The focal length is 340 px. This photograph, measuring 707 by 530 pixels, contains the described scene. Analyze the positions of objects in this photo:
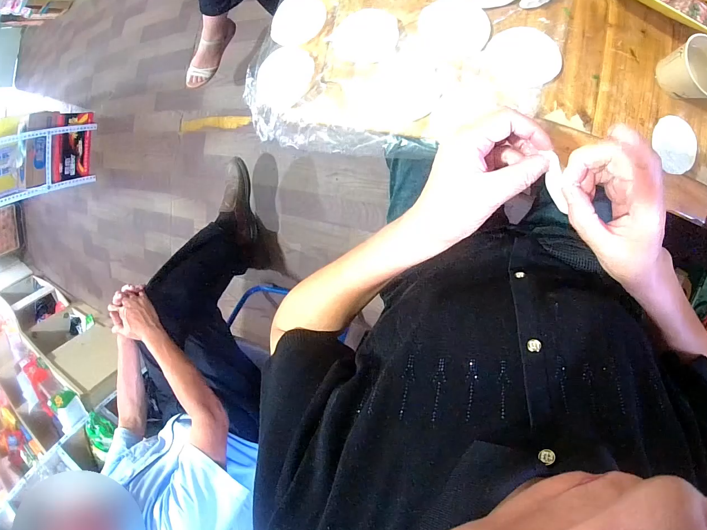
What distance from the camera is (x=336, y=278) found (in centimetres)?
32.9

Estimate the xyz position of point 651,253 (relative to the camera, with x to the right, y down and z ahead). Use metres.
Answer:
(0.207, -0.011, 0.174)

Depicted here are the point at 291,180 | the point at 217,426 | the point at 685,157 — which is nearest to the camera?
the point at 685,157

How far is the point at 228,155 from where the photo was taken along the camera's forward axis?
3.960ft

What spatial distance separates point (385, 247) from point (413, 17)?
0.922 feet

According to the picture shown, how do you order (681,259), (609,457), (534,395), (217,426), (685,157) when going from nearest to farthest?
(609,457)
(534,395)
(685,157)
(217,426)
(681,259)

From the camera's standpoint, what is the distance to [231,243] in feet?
3.302

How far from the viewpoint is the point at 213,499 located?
472 millimetres

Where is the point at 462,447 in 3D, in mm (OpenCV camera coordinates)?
(63, 113, 182)

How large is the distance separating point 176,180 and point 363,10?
1252 millimetres

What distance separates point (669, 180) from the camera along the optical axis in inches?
10.48

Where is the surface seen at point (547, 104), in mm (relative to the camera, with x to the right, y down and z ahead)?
(203, -182, 301)

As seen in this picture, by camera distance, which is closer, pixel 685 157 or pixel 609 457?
pixel 609 457

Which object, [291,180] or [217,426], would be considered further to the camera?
[291,180]

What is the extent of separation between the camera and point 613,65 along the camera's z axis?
0.834 ft

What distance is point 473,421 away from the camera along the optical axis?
0.642 ft

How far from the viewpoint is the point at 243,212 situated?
3.386ft

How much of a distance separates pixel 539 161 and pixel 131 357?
3.111ft

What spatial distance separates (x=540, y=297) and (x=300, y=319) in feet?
0.798

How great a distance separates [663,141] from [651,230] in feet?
0.708

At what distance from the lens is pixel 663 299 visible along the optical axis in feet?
0.666

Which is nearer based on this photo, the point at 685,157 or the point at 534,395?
the point at 534,395

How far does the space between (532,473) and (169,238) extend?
5.221 feet
